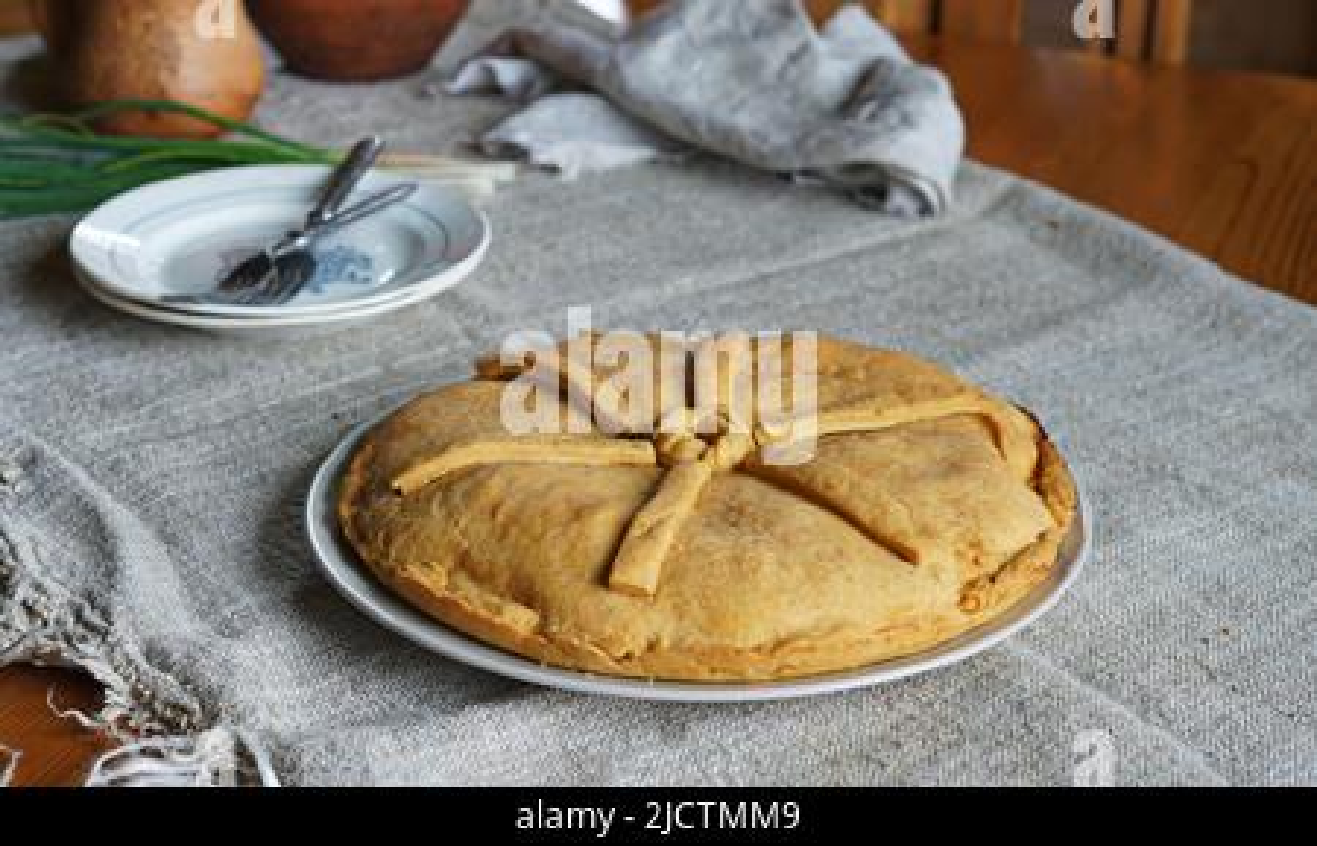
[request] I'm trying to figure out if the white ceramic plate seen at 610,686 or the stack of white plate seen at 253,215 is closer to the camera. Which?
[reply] Of the white ceramic plate seen at 610,686 and the stack of white plate seen at 253,215, the camera is closer to the white ceramic plate.
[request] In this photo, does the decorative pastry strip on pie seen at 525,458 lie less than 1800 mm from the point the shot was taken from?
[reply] yes
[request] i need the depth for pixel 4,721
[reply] In camera coordinates, pixel 4,721 has a depth of 98.8 cm.
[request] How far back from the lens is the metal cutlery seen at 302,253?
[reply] The metal cutlery seen at 302,253 is at a depth of 132.6 cm.
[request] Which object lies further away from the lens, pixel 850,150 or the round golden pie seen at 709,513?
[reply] Of pixel 850,150 and the round golden pie seen at 709,513, the one with the larger depth is pixel 850,150.
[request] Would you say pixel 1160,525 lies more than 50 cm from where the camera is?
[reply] yes
